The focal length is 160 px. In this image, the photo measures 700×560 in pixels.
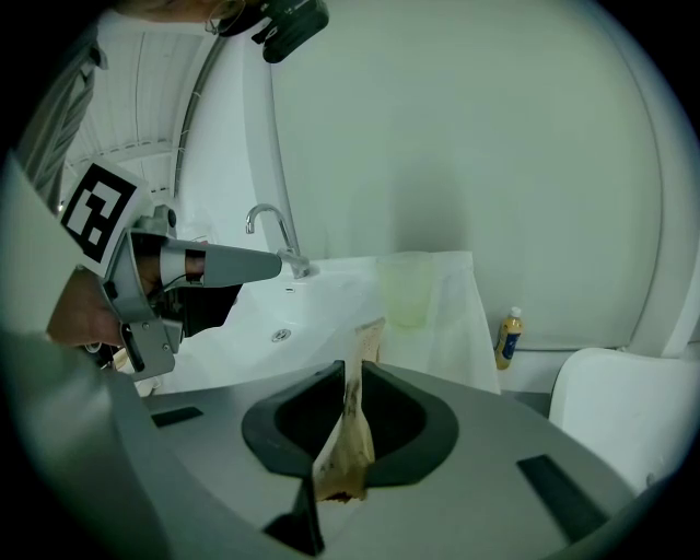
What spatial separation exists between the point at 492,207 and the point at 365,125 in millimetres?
479

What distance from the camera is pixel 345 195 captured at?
0.586 meters

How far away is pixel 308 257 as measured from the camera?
2.686 feet

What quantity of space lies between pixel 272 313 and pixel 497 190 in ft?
2.747

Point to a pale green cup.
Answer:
(405, 288)

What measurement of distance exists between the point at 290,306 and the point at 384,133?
658 mm

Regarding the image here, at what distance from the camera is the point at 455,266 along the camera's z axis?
326 mm

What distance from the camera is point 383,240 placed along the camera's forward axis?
0.570 metres

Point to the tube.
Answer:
(353, 407)

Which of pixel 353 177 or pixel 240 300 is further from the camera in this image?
pixel 240 300

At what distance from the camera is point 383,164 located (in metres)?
0.471

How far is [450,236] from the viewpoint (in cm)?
44.9

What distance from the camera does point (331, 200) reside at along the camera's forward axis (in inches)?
24.52

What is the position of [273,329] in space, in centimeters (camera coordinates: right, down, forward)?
(-27.2, 17.8, 52.9)

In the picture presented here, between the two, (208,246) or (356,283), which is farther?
(356,283)

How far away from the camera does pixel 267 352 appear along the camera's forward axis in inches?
17.62

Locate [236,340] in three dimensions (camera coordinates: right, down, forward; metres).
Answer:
(-0.411, 0.221, 0.497)

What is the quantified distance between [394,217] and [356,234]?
6.47 inches

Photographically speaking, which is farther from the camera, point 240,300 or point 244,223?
point 244,223
